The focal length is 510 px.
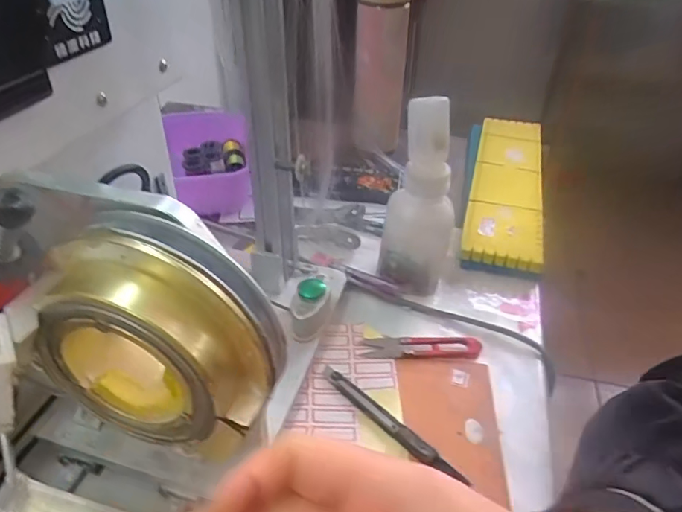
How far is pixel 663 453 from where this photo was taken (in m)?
0.226

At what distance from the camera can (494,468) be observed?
0.348 metres

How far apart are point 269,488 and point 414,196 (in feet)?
0.959

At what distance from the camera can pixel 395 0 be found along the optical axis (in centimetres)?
56.6

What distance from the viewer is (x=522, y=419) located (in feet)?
1.257

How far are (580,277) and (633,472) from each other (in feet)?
5.947

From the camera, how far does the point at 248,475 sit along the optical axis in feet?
0.593

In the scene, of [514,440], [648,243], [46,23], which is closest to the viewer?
[46,23]

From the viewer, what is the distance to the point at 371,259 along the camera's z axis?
21.21 inches

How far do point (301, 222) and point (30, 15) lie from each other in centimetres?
33.8

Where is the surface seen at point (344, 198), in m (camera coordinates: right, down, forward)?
(0.004, -0.070, 0.625)

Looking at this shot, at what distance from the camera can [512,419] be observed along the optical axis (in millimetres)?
383

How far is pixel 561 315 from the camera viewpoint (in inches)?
77.90

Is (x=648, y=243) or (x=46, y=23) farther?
(x=648, y=243)

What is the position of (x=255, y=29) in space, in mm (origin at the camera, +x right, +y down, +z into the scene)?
(-55, -146, 331)

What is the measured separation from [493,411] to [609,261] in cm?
174.1

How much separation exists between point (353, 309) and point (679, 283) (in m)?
1.899

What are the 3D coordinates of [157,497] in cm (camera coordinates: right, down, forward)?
(-11.0, 14.5, 30.7)

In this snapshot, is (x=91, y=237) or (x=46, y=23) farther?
(x=46, y=23)

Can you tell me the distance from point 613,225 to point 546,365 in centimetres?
166.3

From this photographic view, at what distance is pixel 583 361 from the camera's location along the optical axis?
6.564 feet

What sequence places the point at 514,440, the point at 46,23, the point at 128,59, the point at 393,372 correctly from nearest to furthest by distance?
the point at 46,23
the point at 128,59
the point at 514,440
the point at 393,372

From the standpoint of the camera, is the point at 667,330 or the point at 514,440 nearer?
the point at 514,440
